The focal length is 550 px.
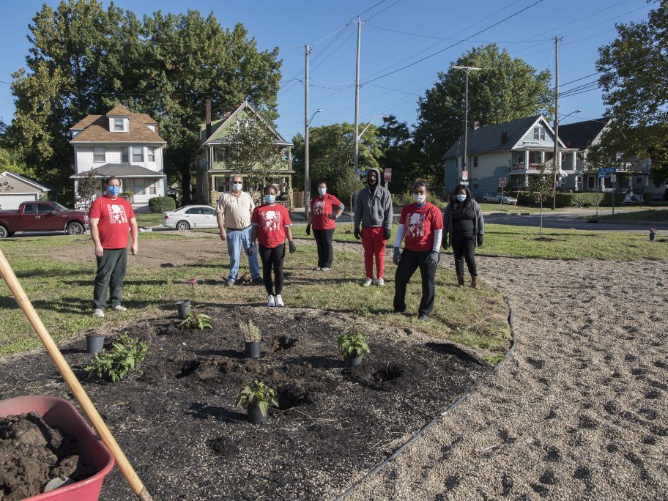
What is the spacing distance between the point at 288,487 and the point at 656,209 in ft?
136

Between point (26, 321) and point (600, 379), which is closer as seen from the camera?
point (600, 379)

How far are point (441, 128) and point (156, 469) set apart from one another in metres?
70.0

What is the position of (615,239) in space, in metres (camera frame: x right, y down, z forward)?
(8.73, -0.35, 17.18)

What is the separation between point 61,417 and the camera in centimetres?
286

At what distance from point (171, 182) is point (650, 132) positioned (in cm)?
4983

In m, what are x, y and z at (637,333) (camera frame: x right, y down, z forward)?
(3.72, 1.02, 6.79)

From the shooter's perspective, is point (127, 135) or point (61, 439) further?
point (127, 135)

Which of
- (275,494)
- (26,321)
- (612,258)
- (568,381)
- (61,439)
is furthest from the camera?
(612,258)

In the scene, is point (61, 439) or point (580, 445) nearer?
point (61, 439)

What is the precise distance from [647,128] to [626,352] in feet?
96.9

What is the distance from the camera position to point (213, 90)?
51.7 meters

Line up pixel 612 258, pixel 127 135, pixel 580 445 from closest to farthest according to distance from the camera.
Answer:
pixel 580 445, pixel 612 258, pixel 127 135

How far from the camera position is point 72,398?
14.8 ft

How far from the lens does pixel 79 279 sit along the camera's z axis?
33.8ft

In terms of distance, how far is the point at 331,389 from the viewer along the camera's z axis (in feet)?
15.7

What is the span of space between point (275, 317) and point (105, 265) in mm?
2434

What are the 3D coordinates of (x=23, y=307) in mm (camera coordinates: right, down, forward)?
(-1425, 260, 2501)

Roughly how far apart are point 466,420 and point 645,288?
6724mm

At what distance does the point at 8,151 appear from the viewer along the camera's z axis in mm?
56295

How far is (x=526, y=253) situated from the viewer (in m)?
14.2

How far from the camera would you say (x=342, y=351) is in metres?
5.28

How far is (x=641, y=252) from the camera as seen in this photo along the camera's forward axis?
45.9 feet
